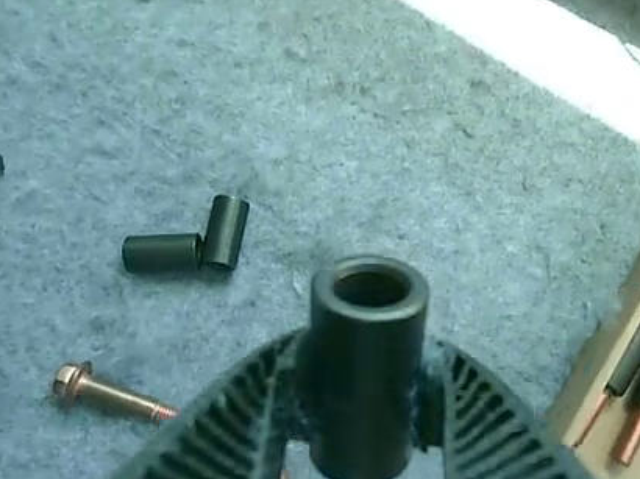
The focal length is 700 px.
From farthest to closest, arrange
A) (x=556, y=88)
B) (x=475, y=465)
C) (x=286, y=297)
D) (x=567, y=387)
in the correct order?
(x=556, y=88) > (x=286, y=297) > (x=567, y=387) > (x=475, y=465)

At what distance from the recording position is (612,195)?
0.36 meters

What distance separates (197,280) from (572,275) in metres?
0.19

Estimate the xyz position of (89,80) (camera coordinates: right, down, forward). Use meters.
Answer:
(-0.120, -0.084, 0.387)

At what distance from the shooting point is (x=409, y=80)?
1.253ft

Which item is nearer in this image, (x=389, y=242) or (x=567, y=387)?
(x=567, y=387)

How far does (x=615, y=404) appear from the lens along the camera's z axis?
32.9 centimetres

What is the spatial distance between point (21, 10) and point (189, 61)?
0.10 m

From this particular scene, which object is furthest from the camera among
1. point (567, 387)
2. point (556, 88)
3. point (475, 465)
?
point (556, 88)

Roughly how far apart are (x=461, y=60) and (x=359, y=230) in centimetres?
11.5

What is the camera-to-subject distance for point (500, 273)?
1.149ft

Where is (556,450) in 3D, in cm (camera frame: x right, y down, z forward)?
(3.1, 2.8, 9.0)

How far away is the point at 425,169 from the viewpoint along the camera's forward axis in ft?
1.20

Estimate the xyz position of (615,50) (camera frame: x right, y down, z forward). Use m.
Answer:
(0.168, -0.108, 0.383)

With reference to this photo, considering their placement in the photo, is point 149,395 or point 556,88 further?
point 556,88

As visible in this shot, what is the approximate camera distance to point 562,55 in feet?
1.26

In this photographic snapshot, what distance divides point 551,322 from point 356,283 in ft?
0.85

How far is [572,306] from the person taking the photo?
34.4cm

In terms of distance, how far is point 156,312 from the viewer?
1.154 ft

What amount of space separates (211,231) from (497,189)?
14.7 cm

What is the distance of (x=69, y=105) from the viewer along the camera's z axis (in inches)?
15.12

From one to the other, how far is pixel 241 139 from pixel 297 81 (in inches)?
1.76

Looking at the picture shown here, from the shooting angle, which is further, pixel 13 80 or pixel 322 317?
pixel 13 80
